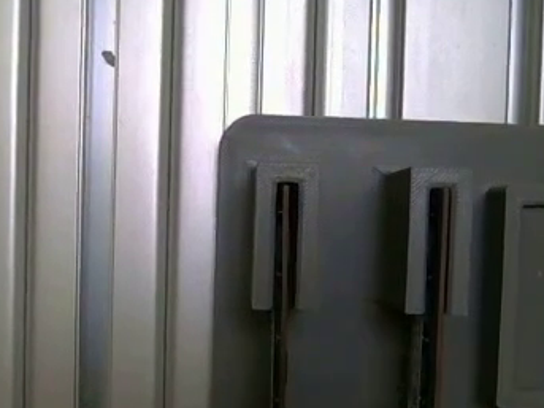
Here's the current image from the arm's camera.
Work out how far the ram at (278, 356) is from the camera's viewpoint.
About 15.3 cm
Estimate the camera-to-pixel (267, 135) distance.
About 16.9 cm
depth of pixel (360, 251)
About 16.8 cm
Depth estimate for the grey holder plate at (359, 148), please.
About 17.0 cm
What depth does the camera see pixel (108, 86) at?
About 17.3 cm
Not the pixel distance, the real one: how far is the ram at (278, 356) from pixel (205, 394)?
About 3.1 cm
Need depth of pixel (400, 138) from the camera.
About 17.1 cm
